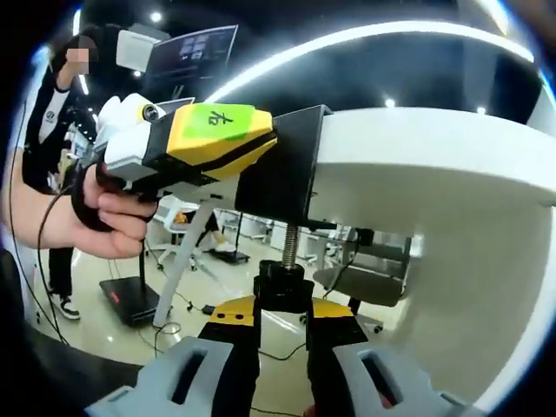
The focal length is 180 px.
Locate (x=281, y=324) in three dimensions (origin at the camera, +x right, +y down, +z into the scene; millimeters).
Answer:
(-35, 735, 1005)

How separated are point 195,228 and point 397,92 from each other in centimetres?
324.8

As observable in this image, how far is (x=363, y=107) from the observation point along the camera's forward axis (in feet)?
9.169

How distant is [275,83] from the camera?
2.777m

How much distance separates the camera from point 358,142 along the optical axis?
63 mm

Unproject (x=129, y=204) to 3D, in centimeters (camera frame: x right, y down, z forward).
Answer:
(-12.9, -0.4, 11.0)

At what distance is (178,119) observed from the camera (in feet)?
0.217

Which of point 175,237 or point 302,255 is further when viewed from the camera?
point 302,255

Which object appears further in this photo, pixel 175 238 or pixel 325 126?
pixel 175 238

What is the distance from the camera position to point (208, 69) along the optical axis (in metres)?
0.650

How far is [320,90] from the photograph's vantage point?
273.8 centimetres

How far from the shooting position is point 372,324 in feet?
3.163

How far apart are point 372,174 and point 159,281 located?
1523 millimetres

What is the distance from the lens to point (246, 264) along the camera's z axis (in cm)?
209.5

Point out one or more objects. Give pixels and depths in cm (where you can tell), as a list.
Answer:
- floor stand (130,300)
- white desk (433,156): 4.4 cm
- black C-shaped clamp fixture (283,174): 8.0 cm
- threaded screw (292,244): 10.3 cm
- black knob (283,282): 9.6 cm

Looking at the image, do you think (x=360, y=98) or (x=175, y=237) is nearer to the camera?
(x=175, y=237)

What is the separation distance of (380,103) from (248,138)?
3486mm

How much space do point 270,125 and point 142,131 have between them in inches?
2.71
